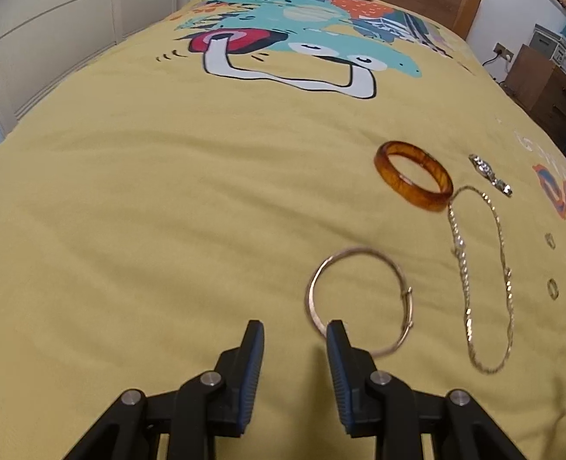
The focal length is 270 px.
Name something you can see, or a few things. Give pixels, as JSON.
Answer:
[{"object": "thin bangle", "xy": [358, 302]}]

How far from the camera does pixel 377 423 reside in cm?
5.8

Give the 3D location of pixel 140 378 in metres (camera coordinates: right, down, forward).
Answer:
(-0.077, 0.076, 0.112)

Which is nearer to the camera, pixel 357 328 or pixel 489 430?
pixel 489 430

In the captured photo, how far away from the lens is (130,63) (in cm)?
36.4

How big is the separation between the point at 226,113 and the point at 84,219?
159mm

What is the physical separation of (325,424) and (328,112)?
262 millimetres

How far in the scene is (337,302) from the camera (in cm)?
14.4

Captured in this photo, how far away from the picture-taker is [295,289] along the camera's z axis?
0.483ft

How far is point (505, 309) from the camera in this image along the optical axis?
0.145m

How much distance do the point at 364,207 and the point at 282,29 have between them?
52.5 centimetres

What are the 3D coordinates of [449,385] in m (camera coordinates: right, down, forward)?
(0.099, 0.090, 0.116)

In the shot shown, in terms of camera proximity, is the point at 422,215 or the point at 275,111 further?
the point at 275,111

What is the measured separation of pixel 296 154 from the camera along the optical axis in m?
0.208

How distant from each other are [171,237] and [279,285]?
0.074 m

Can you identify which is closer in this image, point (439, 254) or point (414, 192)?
point (439, 254)

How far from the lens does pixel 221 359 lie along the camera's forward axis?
88 mm

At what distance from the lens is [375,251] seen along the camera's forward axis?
16.4cm
